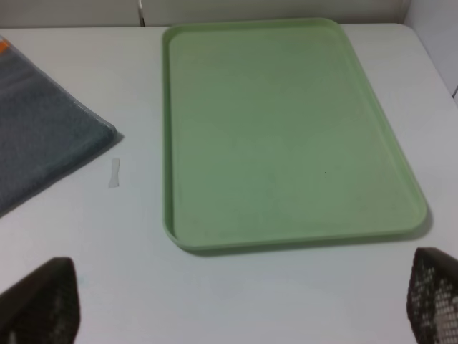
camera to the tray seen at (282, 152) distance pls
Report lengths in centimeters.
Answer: 50.1 centimeters
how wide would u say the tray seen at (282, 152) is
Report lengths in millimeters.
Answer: 267 millimeters
